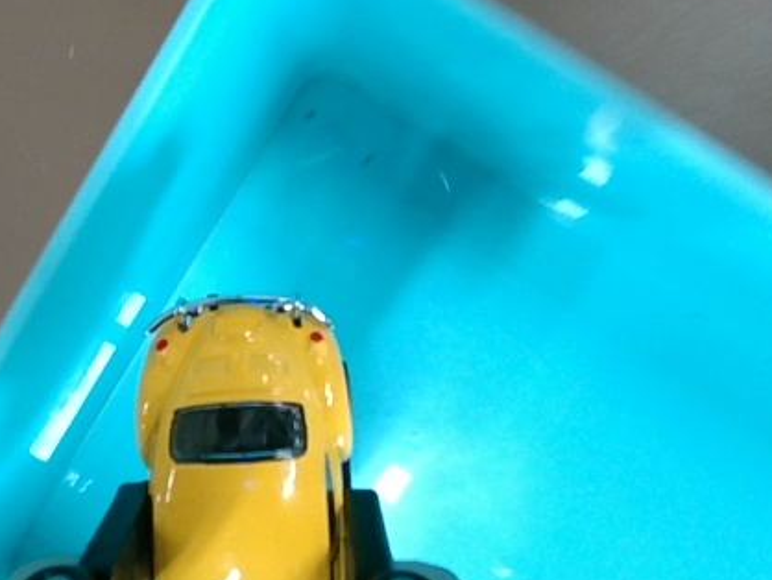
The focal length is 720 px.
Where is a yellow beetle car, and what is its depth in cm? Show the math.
Pixel: (244, 427)
Edges: (152, 503), (344, 503)
Size in pixels = 344 − 152 = 192 px
Real size ≈ 3.8 cm
Distance = focal length × real size / size in pixels = 720 × 3.8 / 192 = 14.2 cm
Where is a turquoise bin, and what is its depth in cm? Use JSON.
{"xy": [614, 344], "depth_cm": 23.3}
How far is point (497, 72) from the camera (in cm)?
16.6
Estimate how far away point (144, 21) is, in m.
0.242
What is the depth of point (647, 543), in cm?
23.8
